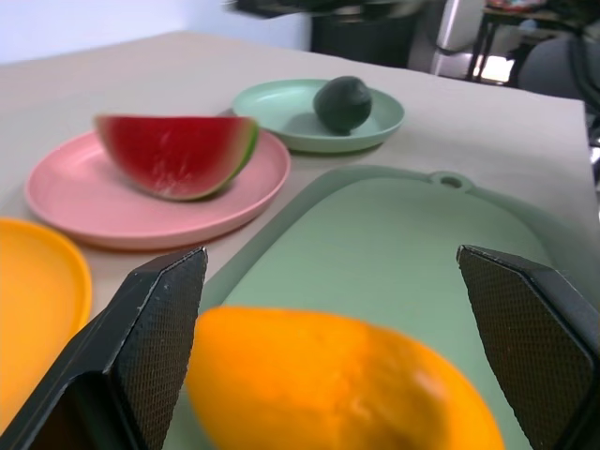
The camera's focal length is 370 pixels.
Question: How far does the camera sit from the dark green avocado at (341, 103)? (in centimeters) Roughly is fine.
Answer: Roughly 38 centimeters

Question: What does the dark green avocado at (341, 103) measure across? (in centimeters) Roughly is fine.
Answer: Roughly 6 centimeters

